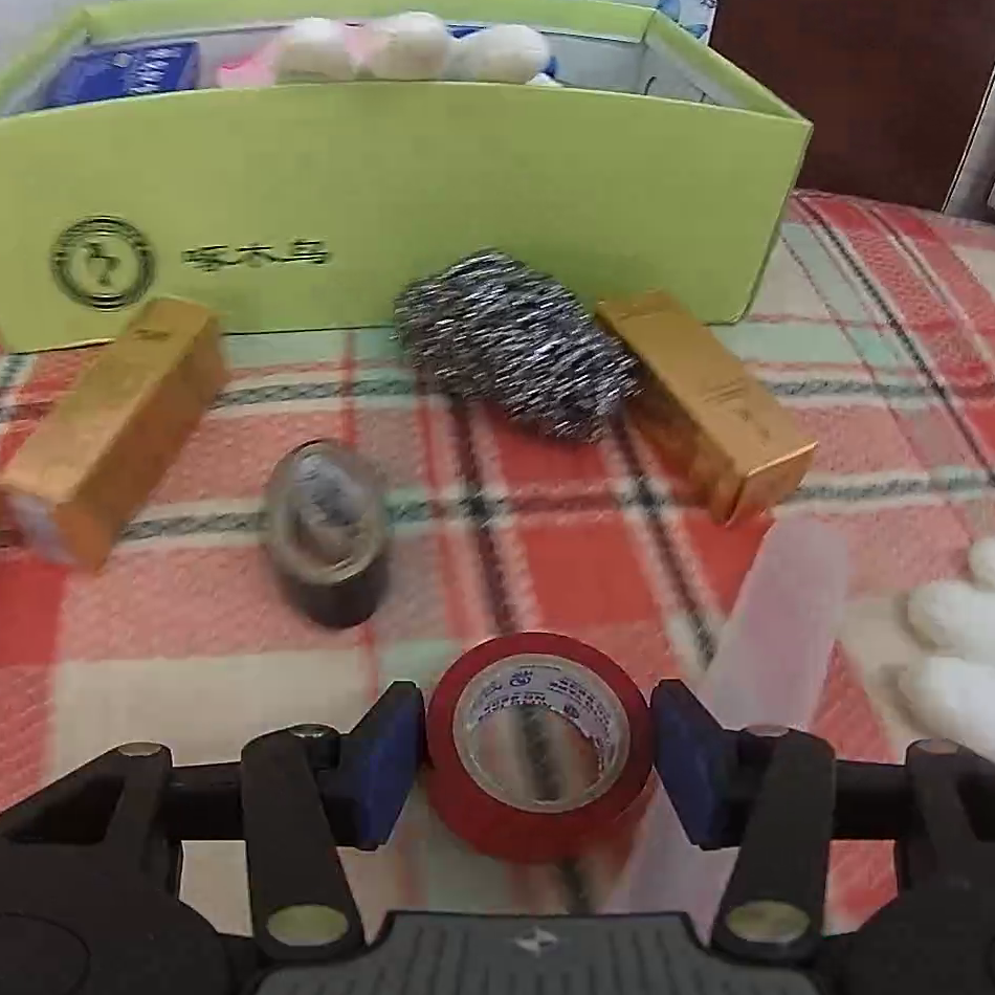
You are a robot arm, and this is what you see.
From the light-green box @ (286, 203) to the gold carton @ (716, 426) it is 5.7in.
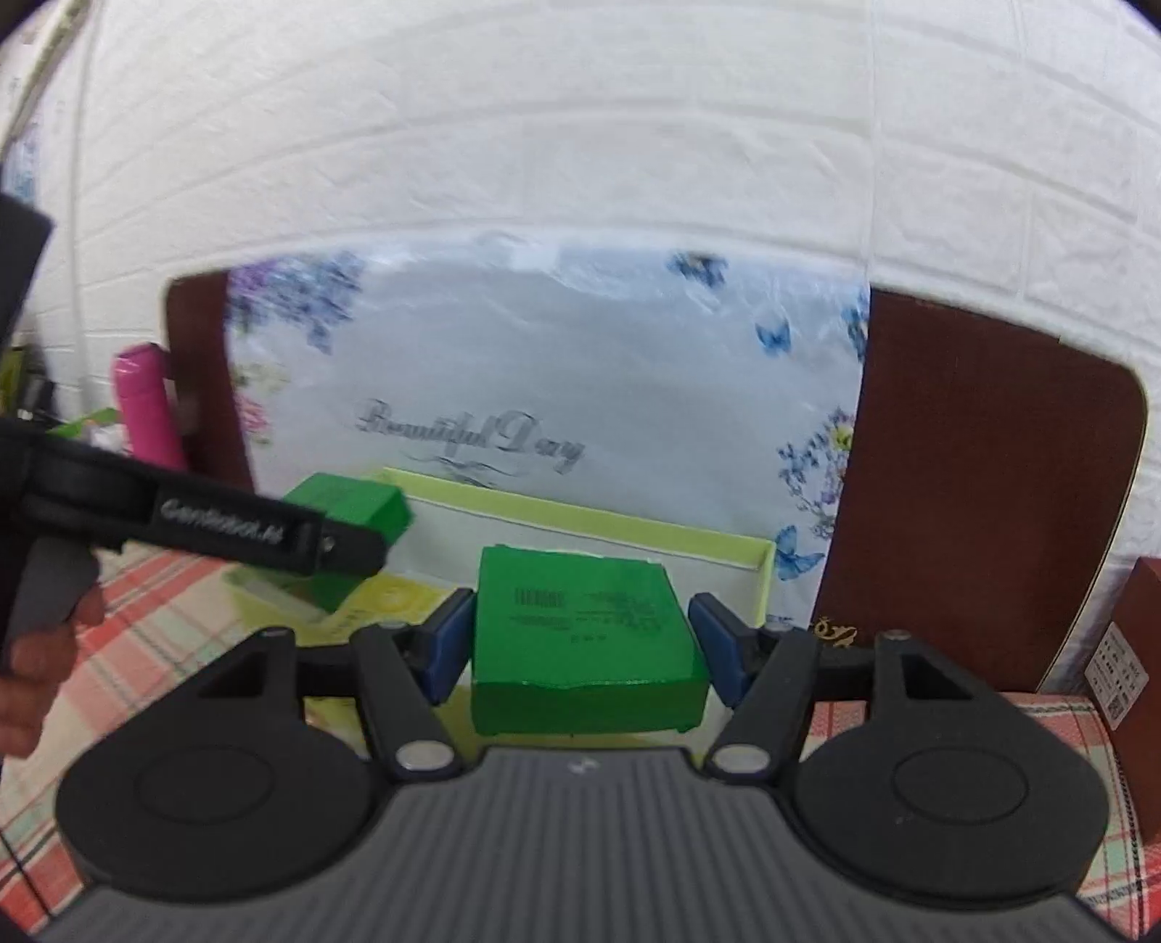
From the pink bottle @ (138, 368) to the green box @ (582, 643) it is 21.3in.
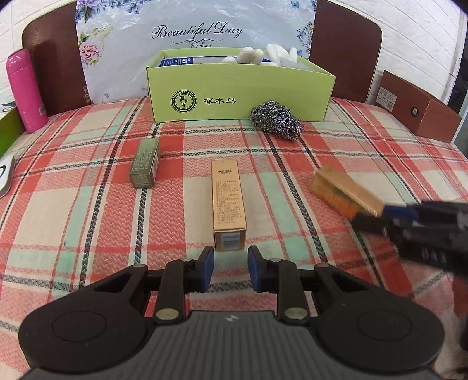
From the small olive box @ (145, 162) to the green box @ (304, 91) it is 9.8in.
